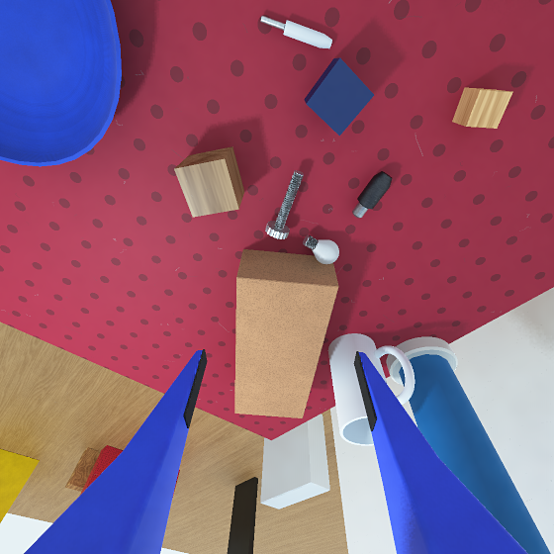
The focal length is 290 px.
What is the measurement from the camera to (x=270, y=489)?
60.25 inches

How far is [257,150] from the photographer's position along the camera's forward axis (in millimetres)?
263

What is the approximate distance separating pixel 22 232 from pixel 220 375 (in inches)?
12.19

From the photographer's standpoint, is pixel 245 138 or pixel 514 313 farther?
pixel 514 313

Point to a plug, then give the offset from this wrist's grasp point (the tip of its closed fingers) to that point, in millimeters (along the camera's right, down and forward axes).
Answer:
(372, 193), offset (85, -108, 145)

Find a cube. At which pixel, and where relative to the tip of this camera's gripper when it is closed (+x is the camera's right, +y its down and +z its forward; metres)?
(211, 182), offset (-0.055, -0.109, 0.118)

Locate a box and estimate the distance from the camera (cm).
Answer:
(280, 329), 31.9 cm

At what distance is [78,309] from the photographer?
15.10 inches

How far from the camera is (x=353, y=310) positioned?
37.1 centimetres

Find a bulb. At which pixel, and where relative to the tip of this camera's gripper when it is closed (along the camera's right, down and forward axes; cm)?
[323, 249], offset (4.5, -6.0, 17.6)

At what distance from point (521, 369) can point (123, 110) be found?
670 mm

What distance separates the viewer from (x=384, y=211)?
293mm

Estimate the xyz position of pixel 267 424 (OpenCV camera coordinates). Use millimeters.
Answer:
(-17, 274, 543)

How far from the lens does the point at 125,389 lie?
161.9cm

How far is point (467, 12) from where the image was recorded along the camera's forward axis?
20.5 cm

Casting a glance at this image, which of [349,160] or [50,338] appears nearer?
[349,160]

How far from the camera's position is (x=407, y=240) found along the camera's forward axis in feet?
1.023

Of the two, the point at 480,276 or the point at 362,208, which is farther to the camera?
the point at 480,276

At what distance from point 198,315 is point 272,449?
1.608 meters

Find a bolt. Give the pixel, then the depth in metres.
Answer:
[279,226], 0.288 metres

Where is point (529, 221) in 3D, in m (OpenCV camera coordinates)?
(0.254, -0.056, 0.295)

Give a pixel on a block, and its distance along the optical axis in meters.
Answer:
[338,96], 0.208 meters
